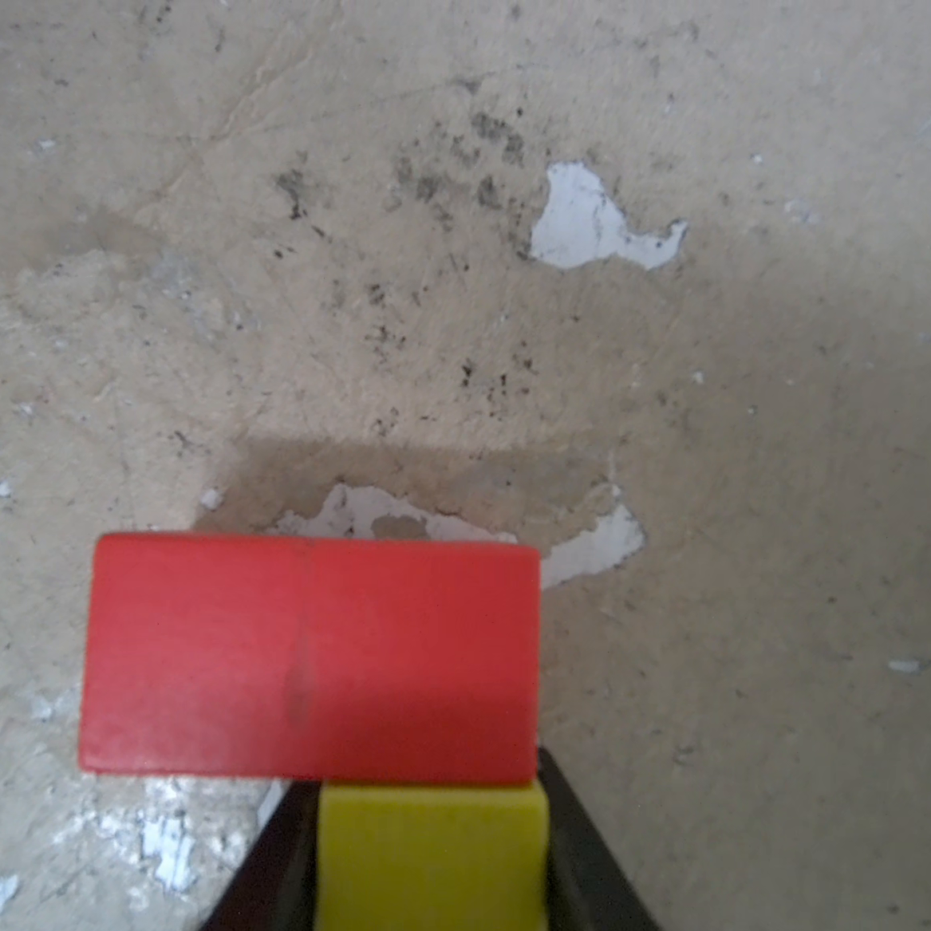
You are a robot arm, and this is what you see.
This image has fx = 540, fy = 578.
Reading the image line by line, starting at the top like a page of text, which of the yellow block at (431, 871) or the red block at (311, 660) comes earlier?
the red block

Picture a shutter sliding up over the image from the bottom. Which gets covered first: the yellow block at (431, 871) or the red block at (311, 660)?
the yellow block

